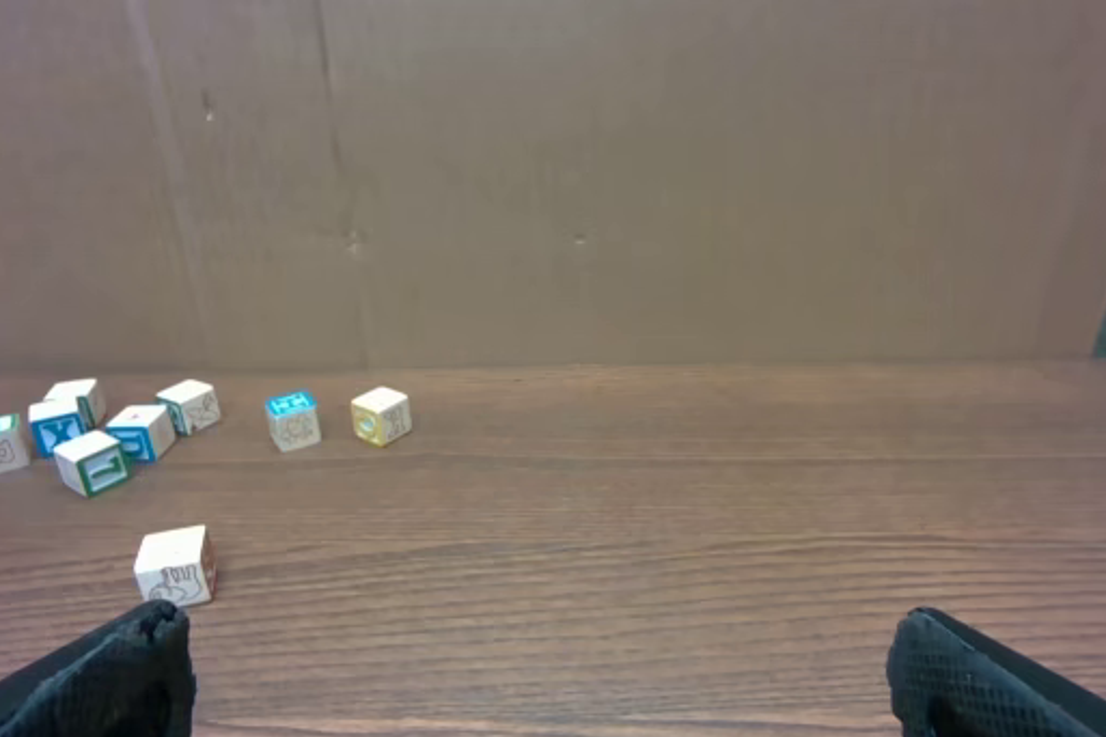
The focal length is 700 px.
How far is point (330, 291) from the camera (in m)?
0.61
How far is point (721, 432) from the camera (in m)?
0.52
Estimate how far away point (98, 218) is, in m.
0.59
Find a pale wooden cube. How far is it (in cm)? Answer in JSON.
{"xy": [382, 423], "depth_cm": 50.5}
